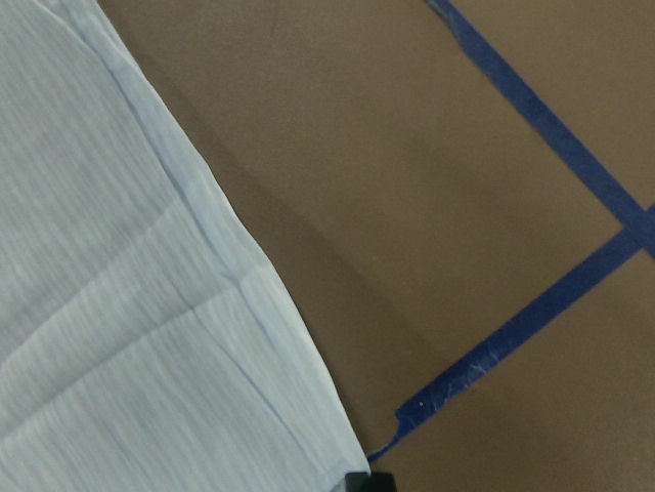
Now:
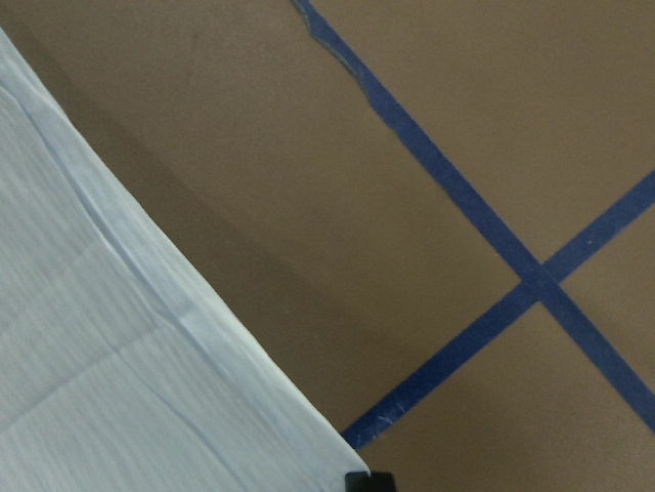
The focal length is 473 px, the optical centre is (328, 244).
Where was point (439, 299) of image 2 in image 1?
[536, 247]
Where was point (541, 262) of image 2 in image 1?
[645, 208]
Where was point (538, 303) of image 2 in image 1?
[642, 250]
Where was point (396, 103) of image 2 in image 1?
[488, 46]
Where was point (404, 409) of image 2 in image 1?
[498, 358]
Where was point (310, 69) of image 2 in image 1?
[397, 14]
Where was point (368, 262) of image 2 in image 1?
[461, 211]
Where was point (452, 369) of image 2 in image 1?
[550, 318]
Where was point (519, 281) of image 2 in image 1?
[621, 227]
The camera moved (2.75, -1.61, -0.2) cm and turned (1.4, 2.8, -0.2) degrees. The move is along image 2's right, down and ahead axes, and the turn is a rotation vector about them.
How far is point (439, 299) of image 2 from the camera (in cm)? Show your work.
Same point in image 1: (536, 247)
Lens distortion: small
Corrected for the turn = (536, 247) rotated by (-1.4, -2.8, 0.2) degrees = (509, 259)
Shift in x = 509 - 439 = 70 px
Pixels from centre = 509 - 328 = 181 px
Depth = (focal length · move right - pixels from centre · move ahead) / shift = (473 · 2.75 - 181 · (-0.2)) / 70 = (1300.75 - (-36.2)) / 70 = 1336.95 / 70 = 19.1 cm
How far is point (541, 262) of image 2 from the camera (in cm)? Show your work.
Same point in image 1: (645, 208)
Lens distortion: small
Corrected for the turn = (645, 208) rotated by (-1.4, -2.8, 0.2) degrees = (612, 222)
Shift in x = 612 - 541 = 71 px
Pixels from centre = 612 - 328 = 284 px
Depth = (focal length · move right - pixels from centre · move ahead) / shift = (473 · 2.75 - 284 · (-0.2)) / 71 = (1300.75 - (-56.8)) / 71 = 1357.55 / 71 = 19.1 cm
